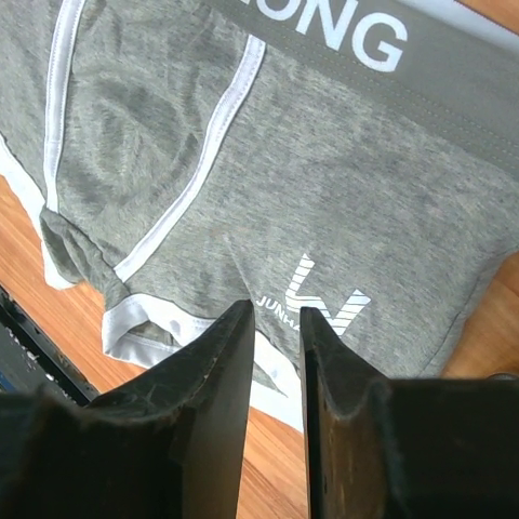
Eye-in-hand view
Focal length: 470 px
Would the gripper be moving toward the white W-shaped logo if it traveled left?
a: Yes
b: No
b
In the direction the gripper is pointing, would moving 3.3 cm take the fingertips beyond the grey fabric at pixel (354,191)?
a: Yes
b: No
b
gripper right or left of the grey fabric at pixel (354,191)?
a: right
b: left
b
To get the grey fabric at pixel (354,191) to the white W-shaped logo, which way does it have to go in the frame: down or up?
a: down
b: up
a
